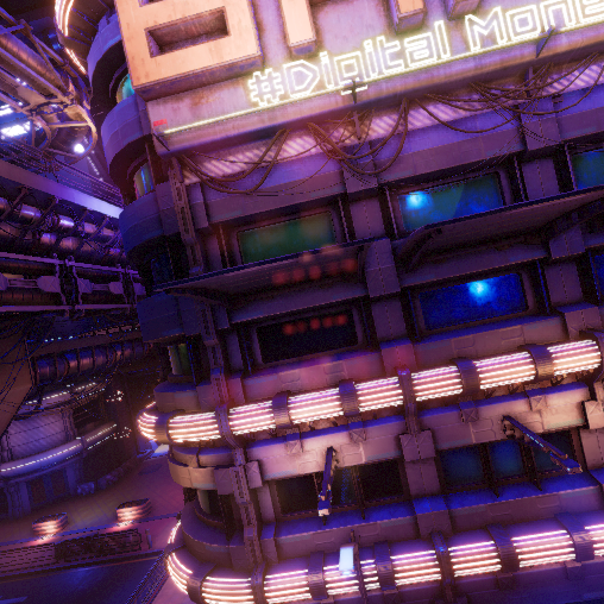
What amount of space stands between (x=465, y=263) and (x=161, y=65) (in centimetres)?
946

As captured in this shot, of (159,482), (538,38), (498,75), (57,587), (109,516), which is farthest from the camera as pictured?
(159,482)

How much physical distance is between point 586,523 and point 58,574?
26.6 meters

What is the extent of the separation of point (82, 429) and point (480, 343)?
3765 centimetres

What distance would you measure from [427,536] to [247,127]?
1220 centimetres

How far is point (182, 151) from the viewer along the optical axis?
10.6 metres

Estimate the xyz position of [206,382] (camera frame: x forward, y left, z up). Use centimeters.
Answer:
(1129, 280, -236)

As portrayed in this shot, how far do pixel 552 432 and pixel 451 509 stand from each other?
366 cm

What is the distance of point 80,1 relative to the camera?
11954mm

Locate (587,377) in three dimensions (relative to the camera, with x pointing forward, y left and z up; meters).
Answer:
(9.99, -7.72, -2.04)

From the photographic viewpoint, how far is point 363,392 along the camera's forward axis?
998 cm

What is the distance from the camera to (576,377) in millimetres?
10236

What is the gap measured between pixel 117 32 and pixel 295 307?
9896 mm

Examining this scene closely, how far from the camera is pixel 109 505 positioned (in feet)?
98.0

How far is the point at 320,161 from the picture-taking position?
10.9 m

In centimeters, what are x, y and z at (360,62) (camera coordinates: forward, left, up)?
(972, -152, 615)

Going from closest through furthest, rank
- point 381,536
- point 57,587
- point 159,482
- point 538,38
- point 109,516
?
1. point 538,38
2. point 381,536
3. point 57,587
4. point 109,516
5. point 159,482

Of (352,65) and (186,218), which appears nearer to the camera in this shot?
(352,65)

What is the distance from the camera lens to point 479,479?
11.1m

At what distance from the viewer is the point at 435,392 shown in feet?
32.1

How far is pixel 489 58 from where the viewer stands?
9346 millimetres

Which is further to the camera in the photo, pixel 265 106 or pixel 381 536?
pixel 381 536
